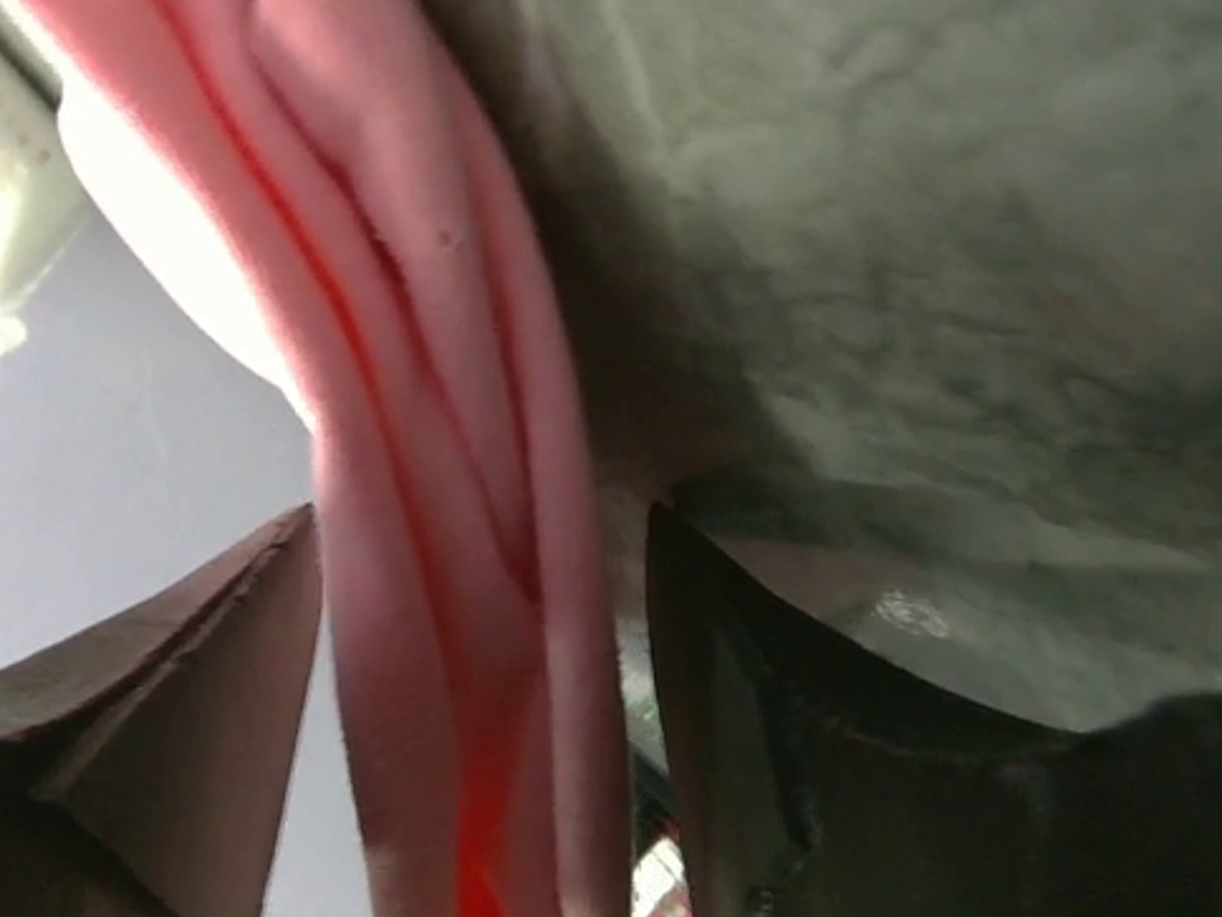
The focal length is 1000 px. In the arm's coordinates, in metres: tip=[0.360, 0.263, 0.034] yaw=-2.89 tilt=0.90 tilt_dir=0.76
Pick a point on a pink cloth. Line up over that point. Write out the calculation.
Pink cloth: pixel (271, 125)
Where the gripper would land: (588, 439)
Gap right in the picture ≈ -0.026 m
Gap up in the picture ≈ 0.074 m
Picture right, in the arm's axes = (cos(yaw), sin(yaw)) = (cos(-2.89), sin(-2.89)) = (-0.969, -0.249)
Picture up, in the arm's axes = (-sin(yaw), cos(yaw)) = (0.249, -0.969)
Move = gap right · picture right + gap up · picture up = -0.026 · (-0.969, -0.249) + 0.074 · (0.249, -0.969) = (0.044, -0.065) m
New position = tip + move = (0.360, 0.263) + (0.044, -0.065) = (0.404, 0.198) m
Length of the move = √(0.044² + (-0.065)²) = 0.078 m
Lined up already (within 0.02 m)? 0.078 ≥ 0.02, so no
